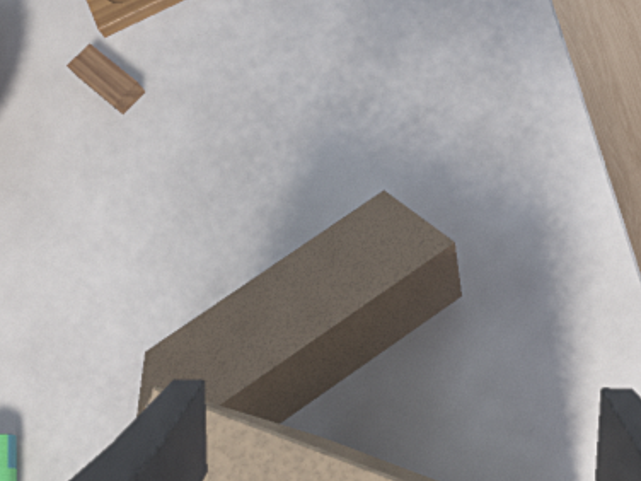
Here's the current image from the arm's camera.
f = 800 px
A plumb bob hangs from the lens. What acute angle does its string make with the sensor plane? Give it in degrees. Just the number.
69

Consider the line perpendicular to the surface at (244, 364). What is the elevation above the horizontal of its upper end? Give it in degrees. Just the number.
37

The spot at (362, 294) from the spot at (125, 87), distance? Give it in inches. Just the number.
7.8

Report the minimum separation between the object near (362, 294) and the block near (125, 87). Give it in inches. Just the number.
4.6

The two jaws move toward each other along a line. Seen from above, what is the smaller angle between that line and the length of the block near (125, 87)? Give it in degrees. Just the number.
39

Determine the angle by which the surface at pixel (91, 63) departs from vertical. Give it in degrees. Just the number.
90

